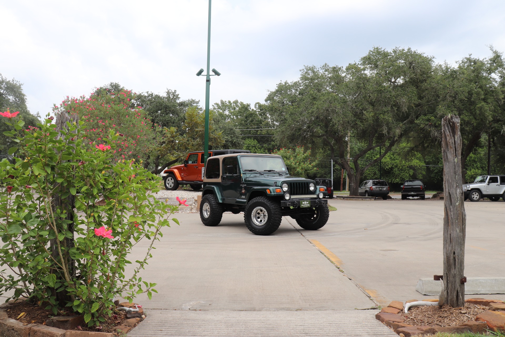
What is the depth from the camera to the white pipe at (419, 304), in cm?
404.7
